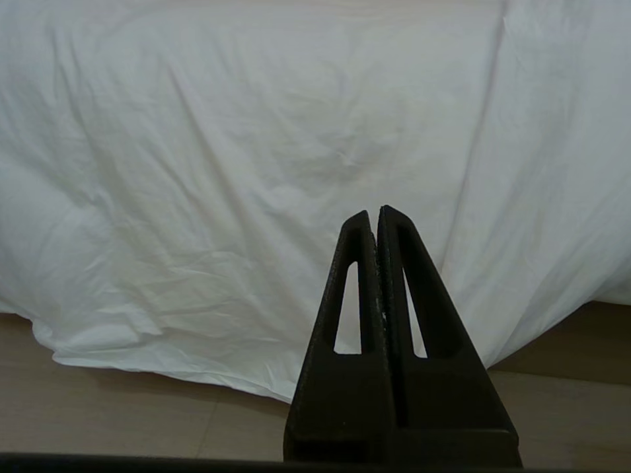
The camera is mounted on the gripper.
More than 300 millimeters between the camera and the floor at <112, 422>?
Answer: Yes
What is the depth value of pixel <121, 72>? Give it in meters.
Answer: Maybe 0.498 meters.
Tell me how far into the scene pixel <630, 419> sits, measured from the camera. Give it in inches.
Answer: Somewhere near 28.1 inches.
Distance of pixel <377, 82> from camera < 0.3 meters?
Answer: No
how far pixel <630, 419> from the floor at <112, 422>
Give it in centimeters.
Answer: approx 90.3 centimeters
